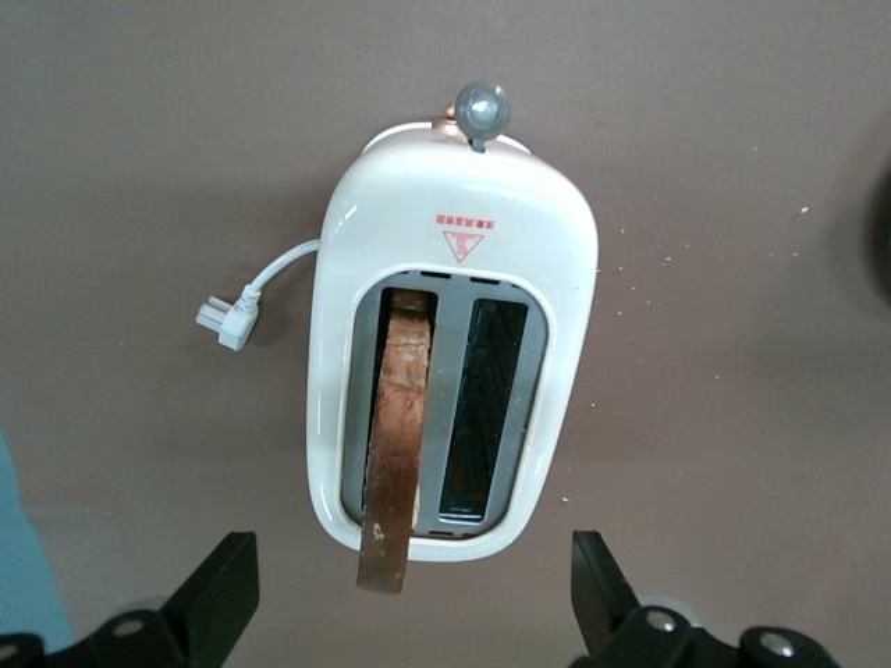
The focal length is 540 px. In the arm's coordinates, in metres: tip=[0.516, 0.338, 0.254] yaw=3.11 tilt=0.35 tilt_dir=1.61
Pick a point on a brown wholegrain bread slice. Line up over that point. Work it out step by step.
Brown wholegrain bread slice: at (397, 423)
Going straight down, the gripper lands at: (418, 477)
Offset right in the image: about -0.008 m
Offset up in the image: about 0.017 m
Image right, in the arm's axes = (cos(yaw), sin(yaw)) = (cos(3.11), sin(3.11)) = (-1.000, 0.032)
Image up, in the arm's axes = (-sin(yaw), cos(yaw)) = (-0.032, -1.000)
Move = offset right * image right + offset up * image up = -0.008 * (-1.000, 0.032) + 0.017 * (-0.032, -1.000) = (0.007, -0.017) m
New position = tip + move = (0.516, 0.338) + (0.007, -0.017) = (0.523, 0.321) m
Distance to move = sqrt(0.007^2 + (-0.017)^2) = 0.018 m
Lined up already (within 0.02 m)? 0.018 < 0.02, so yes
